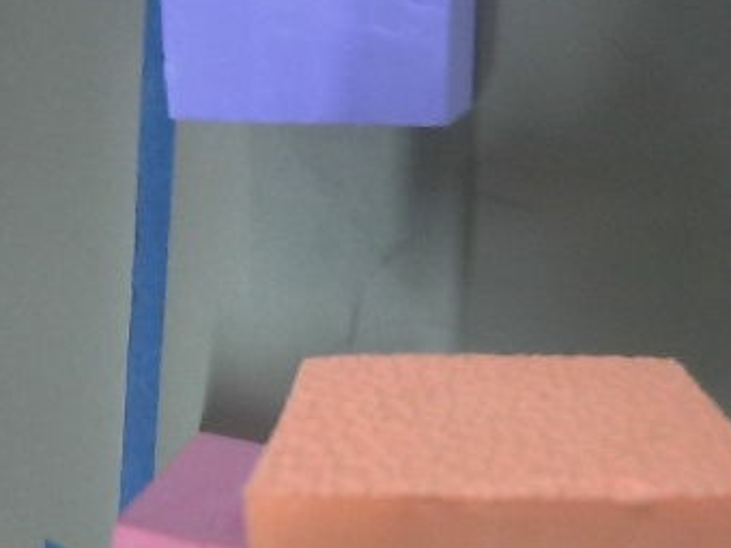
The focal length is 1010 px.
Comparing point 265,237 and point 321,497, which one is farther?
point 265,237

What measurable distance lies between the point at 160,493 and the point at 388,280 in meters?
0.080

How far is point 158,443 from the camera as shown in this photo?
0.295 metres

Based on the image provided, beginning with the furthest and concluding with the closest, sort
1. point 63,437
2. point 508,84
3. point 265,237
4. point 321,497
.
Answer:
point 63,437 → point 265,237 → point 508,84 → point 321,497

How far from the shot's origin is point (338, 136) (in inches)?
10.49

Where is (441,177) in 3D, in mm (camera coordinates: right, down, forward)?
(20, -25, 264)

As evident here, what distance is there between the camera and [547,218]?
0.856 feet

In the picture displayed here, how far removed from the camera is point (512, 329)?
0.269m

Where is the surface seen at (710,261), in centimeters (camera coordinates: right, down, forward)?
(8.9, -0.3, 25.6)

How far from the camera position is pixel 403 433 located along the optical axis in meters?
0.118

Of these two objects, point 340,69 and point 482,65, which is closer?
point 340,69

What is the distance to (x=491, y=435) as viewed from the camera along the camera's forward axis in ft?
0.382

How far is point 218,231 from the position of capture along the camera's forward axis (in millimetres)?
278

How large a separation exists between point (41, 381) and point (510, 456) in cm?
21.8

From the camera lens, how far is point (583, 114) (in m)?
0.254

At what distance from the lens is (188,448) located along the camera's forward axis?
0.281m

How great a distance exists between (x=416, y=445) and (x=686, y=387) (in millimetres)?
43

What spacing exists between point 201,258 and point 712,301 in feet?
0.453

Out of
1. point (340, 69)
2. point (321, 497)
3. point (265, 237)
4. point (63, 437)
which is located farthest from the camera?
point (63, 437)

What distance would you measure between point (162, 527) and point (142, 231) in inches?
3.41

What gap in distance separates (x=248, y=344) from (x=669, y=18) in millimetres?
141

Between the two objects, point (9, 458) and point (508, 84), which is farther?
point (9, 458)

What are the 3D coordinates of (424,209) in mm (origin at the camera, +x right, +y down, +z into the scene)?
(16, -17, 266)
